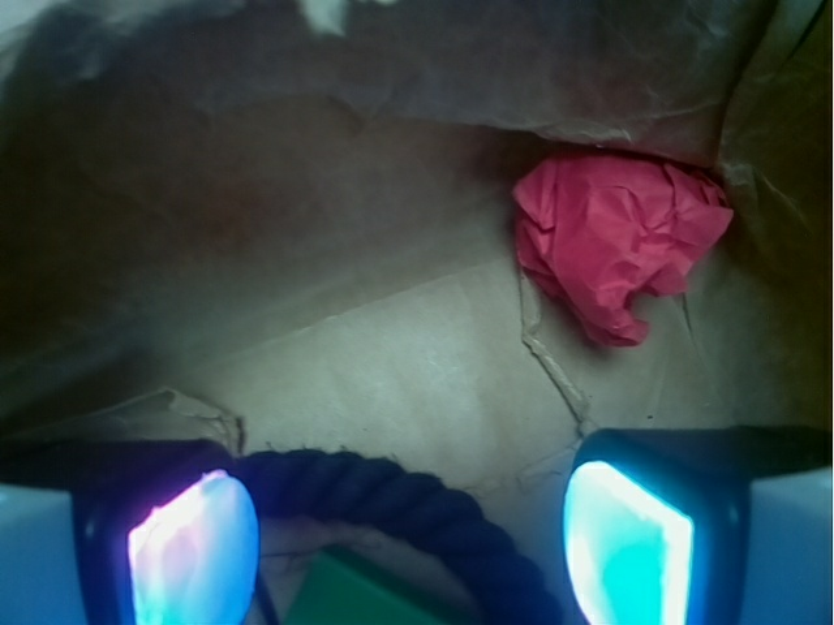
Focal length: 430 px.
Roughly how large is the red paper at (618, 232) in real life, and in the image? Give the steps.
Actual size: about 4.8 cm
Endpoints: (540, 167), (684, 287)
Apparent size = sqrt((684 - 540)^2 + (287 - 167)^2) = 187 px
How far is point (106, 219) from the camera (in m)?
0.10
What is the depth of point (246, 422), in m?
0.12
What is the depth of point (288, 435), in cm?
12.2
